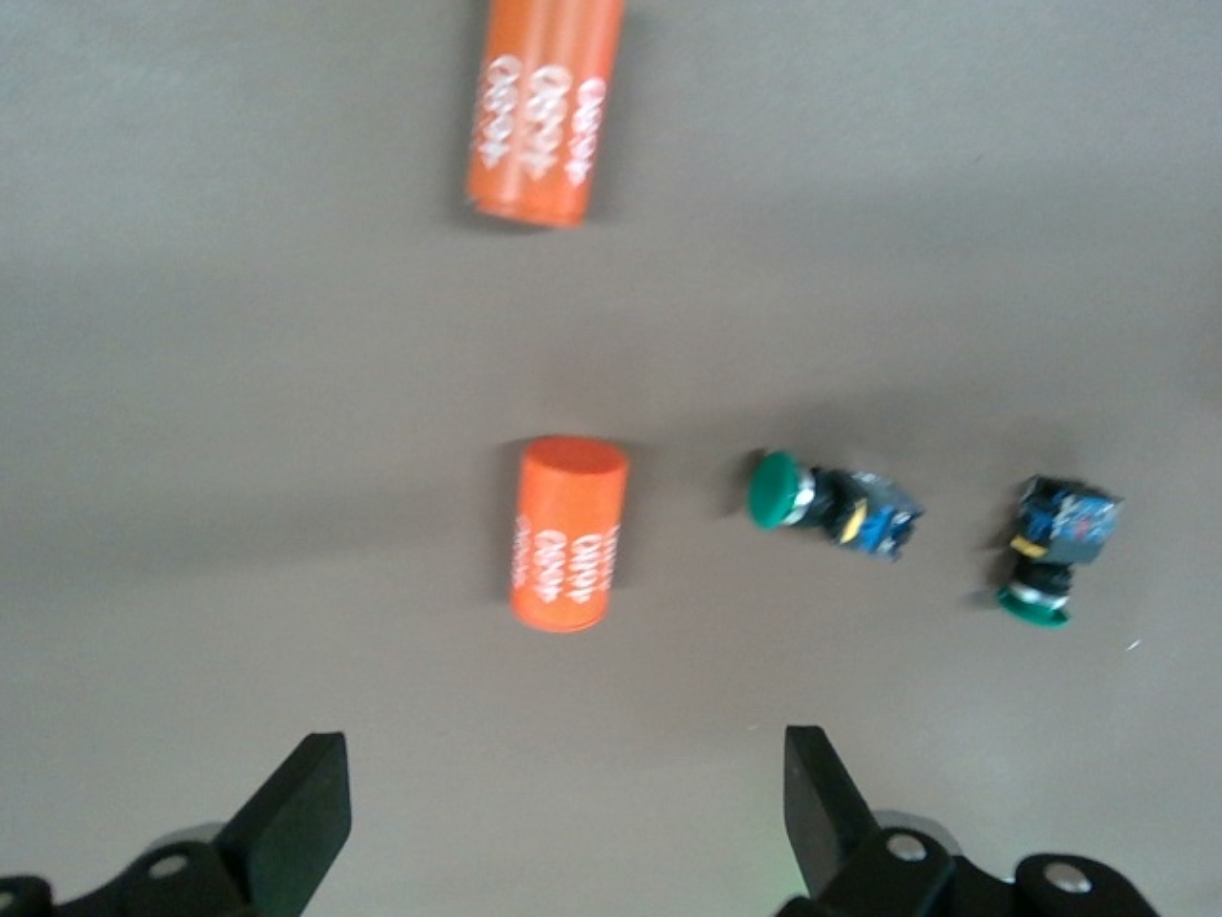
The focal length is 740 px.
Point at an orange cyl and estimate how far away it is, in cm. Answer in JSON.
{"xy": [548, 56], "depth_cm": 25.0}
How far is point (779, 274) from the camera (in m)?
0.33
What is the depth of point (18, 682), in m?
0.35
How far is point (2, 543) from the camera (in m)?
0.33
